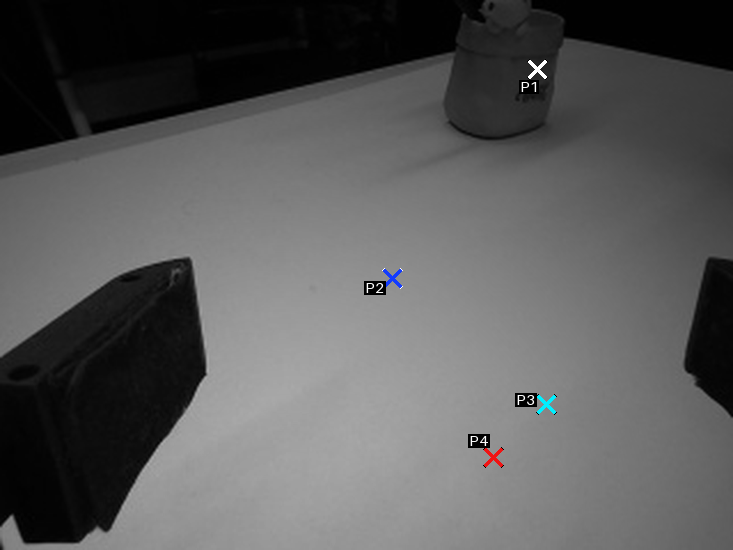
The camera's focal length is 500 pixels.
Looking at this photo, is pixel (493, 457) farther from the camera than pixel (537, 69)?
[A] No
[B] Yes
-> A
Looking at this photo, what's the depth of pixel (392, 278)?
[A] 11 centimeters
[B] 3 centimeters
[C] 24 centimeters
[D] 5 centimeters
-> C
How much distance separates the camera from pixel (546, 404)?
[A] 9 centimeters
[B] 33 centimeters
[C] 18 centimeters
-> C
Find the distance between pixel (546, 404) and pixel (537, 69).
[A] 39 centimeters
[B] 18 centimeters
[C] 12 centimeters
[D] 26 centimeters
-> D
